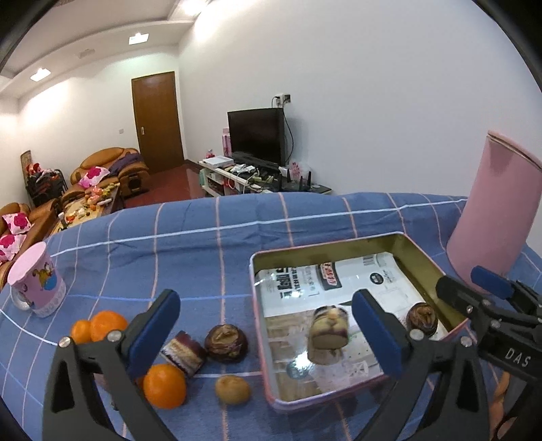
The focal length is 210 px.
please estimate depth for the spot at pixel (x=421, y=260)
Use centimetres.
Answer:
20 cm
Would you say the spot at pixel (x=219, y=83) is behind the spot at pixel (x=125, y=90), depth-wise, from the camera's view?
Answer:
no
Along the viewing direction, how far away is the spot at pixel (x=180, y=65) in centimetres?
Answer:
281 cm
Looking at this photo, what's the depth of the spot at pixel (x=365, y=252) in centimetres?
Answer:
24 cm
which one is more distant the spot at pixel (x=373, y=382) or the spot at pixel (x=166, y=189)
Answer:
the spot at pixel (x=166, y=189)
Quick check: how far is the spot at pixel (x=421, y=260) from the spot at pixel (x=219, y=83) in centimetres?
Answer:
270 cm
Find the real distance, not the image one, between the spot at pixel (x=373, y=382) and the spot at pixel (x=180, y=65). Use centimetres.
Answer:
464 cm
